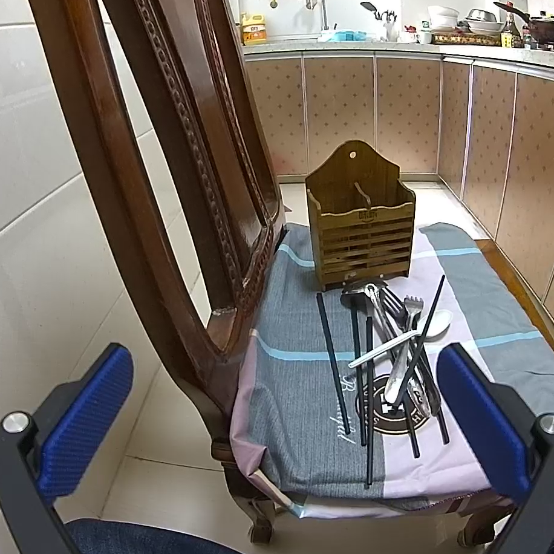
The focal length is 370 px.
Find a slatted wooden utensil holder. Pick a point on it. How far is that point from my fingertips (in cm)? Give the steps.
Where the fingertips would meet: at (283, 337), depth ≈ 13.1 cm
Slatted wooden utensil holder: at (358, 201), depth ≈ 51.0 cm
Ahead = object depth - fingertip depth = 51.0 - 13.1 = 37.9 cm
Right of the fingertips ≈ 10.5 cm
Down from the fingertips ≈ -8.9 cm
Total distance = √(ahead² + right² + down²) = √(37.9² + 10.5² + (-8.9)²) = 40.3 cm
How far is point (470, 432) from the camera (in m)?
0.085
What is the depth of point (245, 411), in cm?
31.3
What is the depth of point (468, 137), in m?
1.486
